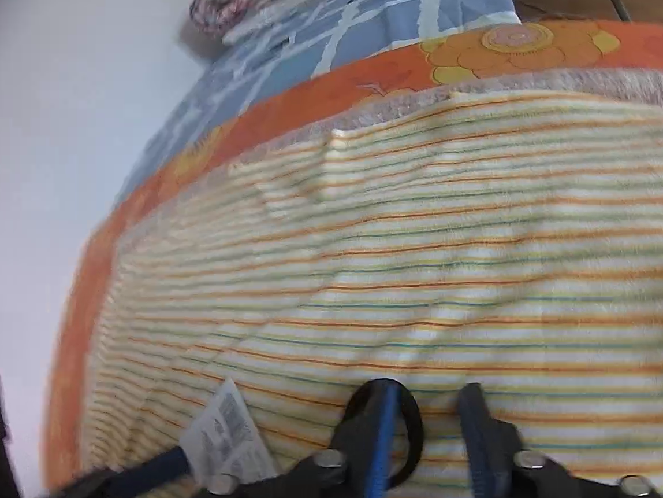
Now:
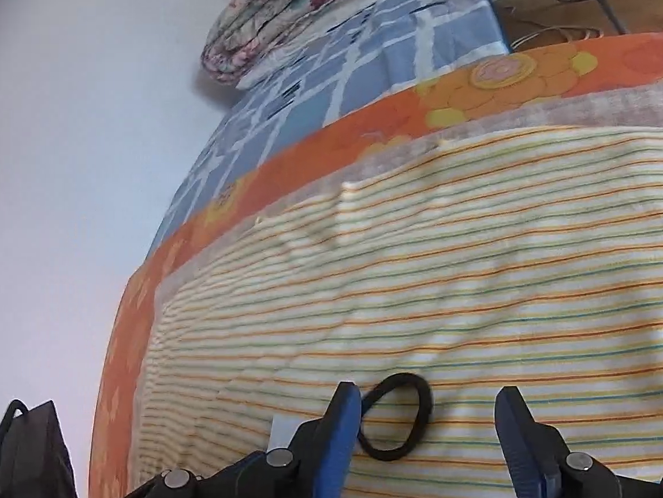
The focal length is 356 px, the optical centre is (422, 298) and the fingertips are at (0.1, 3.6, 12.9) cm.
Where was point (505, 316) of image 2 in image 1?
[526, 292]
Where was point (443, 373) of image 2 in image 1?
[450, 355]
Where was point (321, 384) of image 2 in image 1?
[293, 359]
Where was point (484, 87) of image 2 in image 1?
[498, 50]
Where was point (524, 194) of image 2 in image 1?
[550, 159]
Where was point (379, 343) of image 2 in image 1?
[369, 314]
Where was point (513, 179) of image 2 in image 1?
[536, 142]
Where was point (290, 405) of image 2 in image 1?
[255, 381]
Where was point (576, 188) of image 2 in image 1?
[608, 160]
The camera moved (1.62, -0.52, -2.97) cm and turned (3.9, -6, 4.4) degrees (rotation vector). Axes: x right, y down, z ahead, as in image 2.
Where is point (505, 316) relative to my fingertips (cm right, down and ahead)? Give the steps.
Match in image 1: (526, 292)
Lens distortion: small
With the camera's turn undone = (526, 292) rotated by (-3.9, 6, -4.4) degrees = (568, 307)
Shift in x = 568 - 505 = 63 px
Pixels from centre = 568 - 422 = 146 px
Depth = (focal length × move right - pixels from centre × move ahead) / shift = (356 × 1.62 - 146 × (-2.97)) / 63 = (576.72 - (-433.62)) / 63 = 1010.34 / 63 = 16.0 cm
Right of the camera = (x - centre x) × depth / focal length = (505 - 422) × 16.0 / 356 = 3.7 cm
Down from the camera = (y - centre y) × depth / focal length = (316 - 298) × 16.0 / 356 = 0.8 cm
From the fingertips = (right, down, depth) - fingertips = (3.7, 0.8, 16.0) - (0.1, 3.6, 12.9) = (3.6, -2.8, 3.1) cm
Would closing now pinch that exact spot? no
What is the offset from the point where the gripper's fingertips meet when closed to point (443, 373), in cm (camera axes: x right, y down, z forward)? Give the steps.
Match in image 1: (450, 355)
Lens distortion: small
With the camera's turn undone = (450, 355) rotated by (-3.9, 6, -4.4) degrees = (494, 377)
Shift in x = 494 - 443 = 51 px
Pixels from centre = 494 - 422 = 72 px
Depth = (focal length × move right - pixels from centre × move ahead) / shift = (356 × 1.62 - 72 × (-2.97)) / 51 = (576.72 - (-213.84)) / 51 = 790.56 / 51 = 15.5 cm
Right of the camera = (x - centre x) × depth / focal length = (443 - 422) × 15.5 / 356 = 0.9 cm
Down from the camera = (y - centre y) × depth / focal length = (373 - 298) × 15.5 / 356 = 3.3 cm
From the fingertips = (right, down, depth) - fingertips = (0.9, 3.3, 15.5) - (0.1, 3.6, 12.9) = (0.8, -0.3, 2.6) cm
Would closing now pinch that exact spot? no
